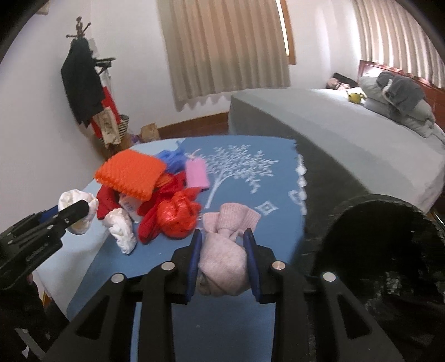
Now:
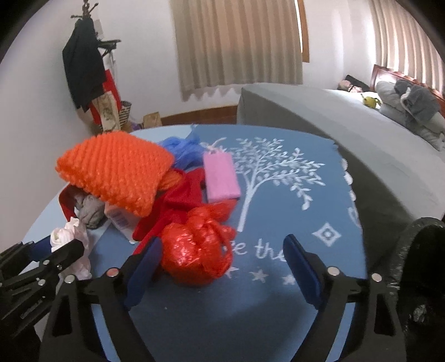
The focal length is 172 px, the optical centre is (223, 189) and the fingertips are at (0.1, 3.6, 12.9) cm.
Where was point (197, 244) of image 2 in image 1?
[176, 210]
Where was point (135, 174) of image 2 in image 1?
[141, 177]
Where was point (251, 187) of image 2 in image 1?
[218, 181]
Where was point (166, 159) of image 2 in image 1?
[161, 167]
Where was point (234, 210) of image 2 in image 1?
[200, 194]
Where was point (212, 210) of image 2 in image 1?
[185, 192]
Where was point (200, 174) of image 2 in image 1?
[183, 175]
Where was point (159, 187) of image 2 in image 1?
[156, 185]
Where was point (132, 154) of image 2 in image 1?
[139, 165]
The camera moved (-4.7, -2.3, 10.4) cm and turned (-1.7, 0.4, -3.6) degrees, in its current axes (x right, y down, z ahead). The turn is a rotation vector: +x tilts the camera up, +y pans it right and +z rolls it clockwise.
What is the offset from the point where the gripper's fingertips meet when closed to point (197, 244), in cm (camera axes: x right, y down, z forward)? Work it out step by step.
In image 1: (176, 210)
Lens distortion: small
Corrected for the turn = (176, 210) rotated by (1.7, -0.4, 3.6) degrees = (174, 202)
Parallax in y = 202 − 244 = -42 px
Pixels from centre = 202 − 189 = 13 px
Depth = (focal length × move down − pixels from centre × move ahead) ÷ parallax = (172 × (-2.3) − 13 × 10.4) ÷ (-42) = (-395.6 − 135.2) ÷ (-42) = -530.8 ÷ (-42) = 12.6 cm
Right of the camera ≈ -2.0 cm
Down from the camera ≈ 4.2 cm
From the fingertips = (right, down, depth) − fingertips = (-2.0, 4.2, 12.6) − (0.1, 3.6, 12.9) = (-2.1, 0.6, -0.3) cm
Would closing now pinch that exact spot? maybe
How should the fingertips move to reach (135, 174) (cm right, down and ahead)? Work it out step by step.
In image 1: (141, 177)
Lens distortion: too large to triangulate
Estimated depth ≈ 14.5 cm
Right of the camera ≈ -8.2 cm
Down from the camera ≈ -1.5 cm
From the fingertips = (right, down, depth) − fingertips = (-8.2, -1.5, 14.5) − (0.1, 3.6, 12.9) = (-8.3, -5.1, 1.6) cm
Would closing now pinch that exact spot? no
